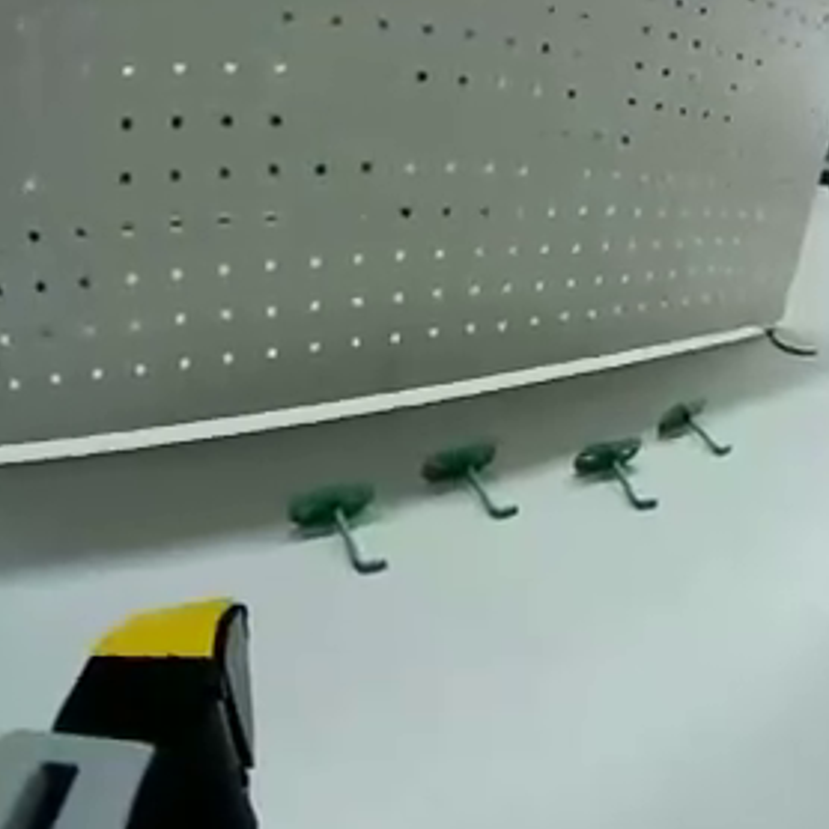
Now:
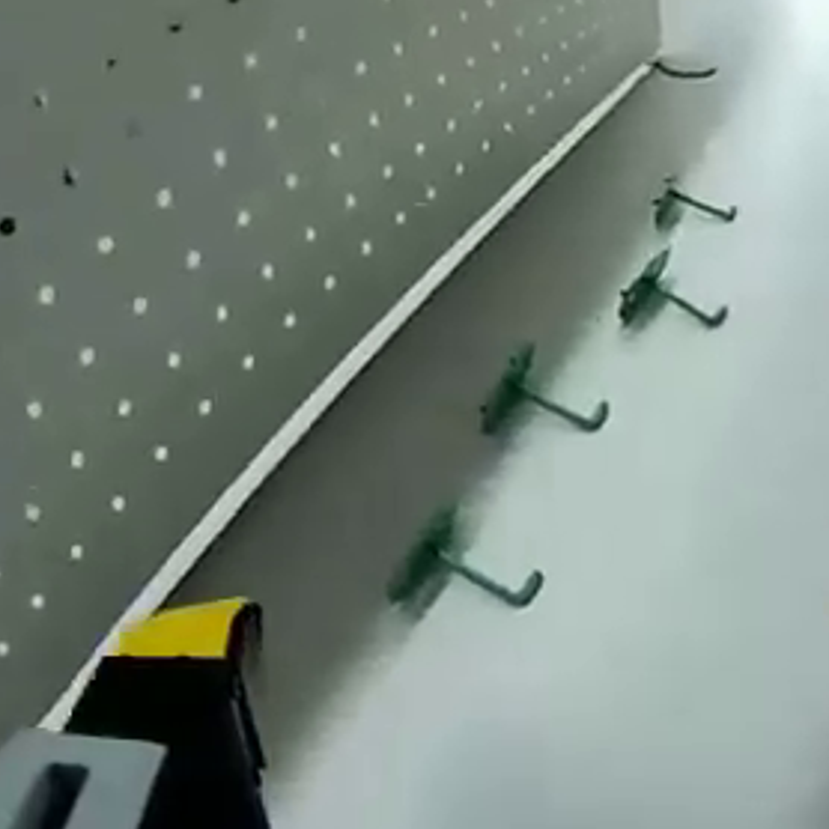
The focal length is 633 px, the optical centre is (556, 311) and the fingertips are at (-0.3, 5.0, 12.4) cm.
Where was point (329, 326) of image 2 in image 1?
[382, 364]
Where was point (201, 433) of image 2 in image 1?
[259, 365]
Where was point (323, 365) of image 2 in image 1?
[358, 388]
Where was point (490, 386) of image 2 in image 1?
[448, 449]
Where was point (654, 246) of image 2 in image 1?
[640, 437]
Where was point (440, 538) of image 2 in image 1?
[346, 507]
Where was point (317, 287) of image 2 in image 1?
[385, 335]
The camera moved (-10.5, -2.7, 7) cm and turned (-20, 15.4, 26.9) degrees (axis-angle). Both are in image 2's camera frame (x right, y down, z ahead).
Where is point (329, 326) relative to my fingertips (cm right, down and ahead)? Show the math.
Match in image 1: (382, 364)
Lens distortion: small
With the camera's turn undone = (382, 364) rotated by (20, -15.4, -26.9) degrees = (178, 267)
Shift in x = 178 - 329 = -151 px
Pixels from centre = 178 - 556 = -378 px
Depth = (focal length × move right - pixels from centre × move ahead) / shift = (633 × (-10.5) - (-378) × 7) / (-151) = (-6646.5 - (-2646)) / (-151) = -4000.5 / (-151) = 26.5 cm
Right of the camera ≈ -9.9 cm
Down from the camera ≈ 0.7 cm
From the fingertips = (right, down, depth) - fingertips = (-9.9, 0.7, 26.5) - (-0.3, 5.0, 12.4) = (-9.6, -4.3, 14.1) cm
Would the fingertips close on that exact spot? no
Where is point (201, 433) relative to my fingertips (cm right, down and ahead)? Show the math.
Match in image 1: (259, 365)
Lens distortion: too large to triangulate
Estimated depth ≈ 21.4 cm
Right of the camera ≈ -13.7 cm
Down from the camera ≈ 4.7 cm
From the fingertips = (right, down, depth) - fingertips = (-13.7, 4.7, 21.4) - (-0.3, 5.0, 12.4) = (-13.4, -0.3, 9.0) cm
Would the fingertips close on that exact spot? no
